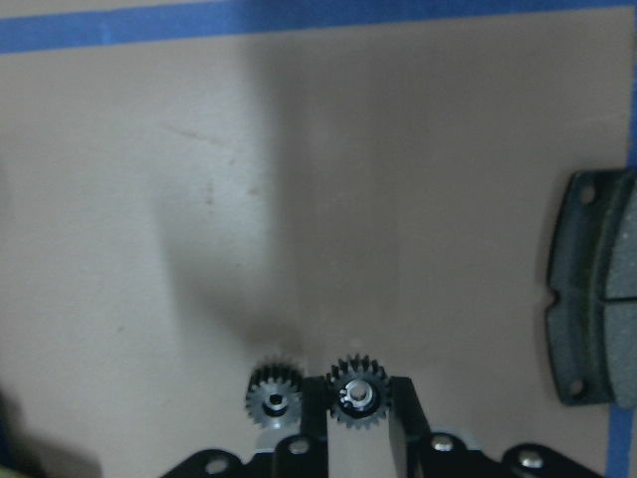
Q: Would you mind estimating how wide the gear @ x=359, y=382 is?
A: about 19 mm
